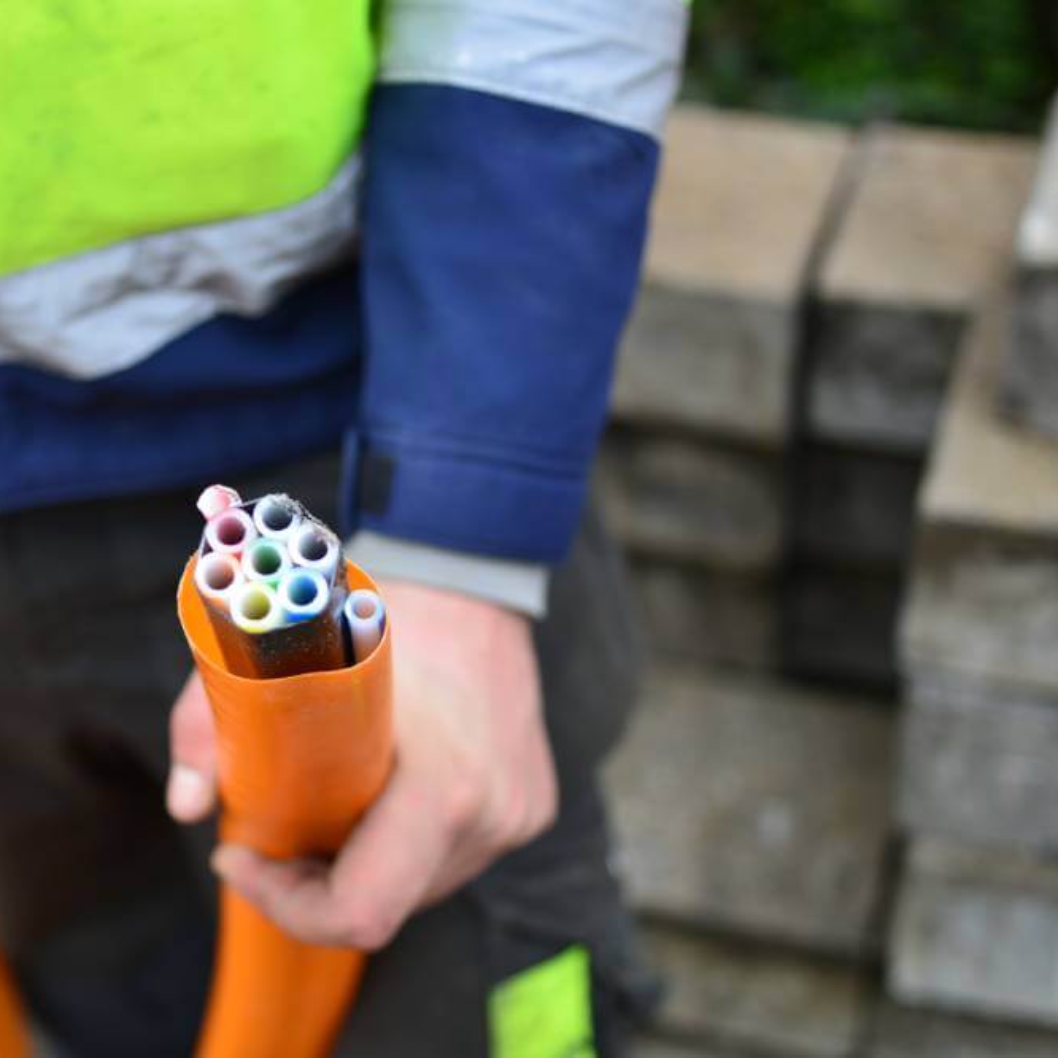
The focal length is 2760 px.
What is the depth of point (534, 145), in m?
1.17
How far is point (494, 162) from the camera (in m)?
1.17
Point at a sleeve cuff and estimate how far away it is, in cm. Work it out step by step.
Location: (463, 498)
Opposite edges: (345, 478), (580, 520)
Span in the image = sqrt((580 - 345)^2 + (520 - 478)^2) = 239 px
Real span ≈ 10.3 cm
Distance = focal length * real span / span in the image = 2760 * 10.3 / 239 = 118.9 cm
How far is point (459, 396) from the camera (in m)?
1.19
